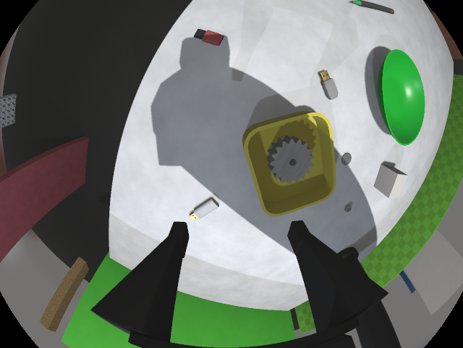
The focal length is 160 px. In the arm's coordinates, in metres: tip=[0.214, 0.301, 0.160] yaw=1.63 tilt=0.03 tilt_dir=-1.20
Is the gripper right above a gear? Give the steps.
Gear: at (287, 154)
Where the gripper would land: (236, 170)
Error right in the image ≈ 0.057 m
Error up in the image ≈ 0.032 m
Image right, in the arm's axes = (cos(yaw), sin(yaw)) = (cos(1.63), sin(1.63)) = (-0.059, 0.998)
Image up, in the arm's axes = (-sin(yaw), cos(yaw)) = (-0.998, -0.059)
Move = error right × image right + error up × image up = 0.057 × (-0.059, 0.998) + 0.032 × (-0.998, -0.059) = (-0.035, 0.055) m
New position = tip + move = (0.214, 0.301) + (-0.035, 0.055) = (0.179, 0.356) m
Length of the move = √((-0.035)² + 0.055²) = 0.065 m
Lined up (within 0.02 m)? 0.065 ≥ 0.02, so no
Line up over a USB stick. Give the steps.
USB stick: at (204, 209)
Where the gripper would land: (236, 170)
Error right in the image ≈ -0.043 m
Error up in the image ≈ -0.058 m
Image right, in the arm's axes = (cos(yaw), sin(yaw)) = (cos(1.63), sin(1.63)) = (-0.059, 0.998)
Image up, in the arm's axes = (-sin(yaw), cos(yaw)) = (-0.998, -0.059)
Move = error right × image right + error up × image up = -0.043 × (-0.059, 0.998) + (-0.058) × (-0.998, -0.059) = (0.060, -0.039) m
New position = tip + move = (0.214, 0.301) + (0.060, -0.039) = (0.274, 0.262) m
Length of the move = √(0.060² + (-0.039)²) = 0.072 m
Already lined up (within 0.02 m)? 0.072 ≥ 0.02, so no
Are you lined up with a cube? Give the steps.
Cube: at (390, 181)
Where the gripper would land: (236, 170)
Error right in the image ≈ 0.265 m
Error up in the image ≈ 0.003 m
Image right, in the arm's axes = (cos(yaw), sin(yaw)) = (cos(1.63), sin(1.63)) = (-0.059, 0.998)
Image up, in the arm's axes = (-sin(yaw), cos(yaw)) = (-0.998, -0.059)
Move = error right × image right + error up × image up = 0.265 × (-0.059, 0.998) + 0.003 × (-0.998, -0.059) = (-0.019, 0.264) m
New position = tip + move = (0.214, 0.301) + (-0.019, 0.264) = (0.195, 0.565) m
Length of the move = √((-0.019)² + 0.264²) = 0.265 m
Lined up (within 0.02 m)? 0.265 ≥ 0.02, so no
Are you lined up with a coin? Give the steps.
Coin: at (346, 159)
Where the gripper would land: (236, 170)
Error right in the image ≈ 0.167 m
Error up in the image ≈ 0.025 m
Image right, in the arm's axes = (cos(yaw), sin(yaw)) = (cos(1.63), sin(1.63)) = (-0.059, 0.998)
Image up, in the arm's axes = (-sin(yaw), cos(yaw)) = (-0.998, -0.059)
Move = error right × image right + error up × image up = 0.167 × (-0.059, 0.998) + 0.025 × (-0.998, -0.059) = (-0.035, 0.165) m
New position = tip + move = (0.214, 0.301) + (-0.035, 0.165) = (0.179, 0.466) m
Length of the move = √((-0.035)² + 0.165²) = 0.169 m
Lined up (within 0.02 m)? 0.169 ≥ 0.02, so no
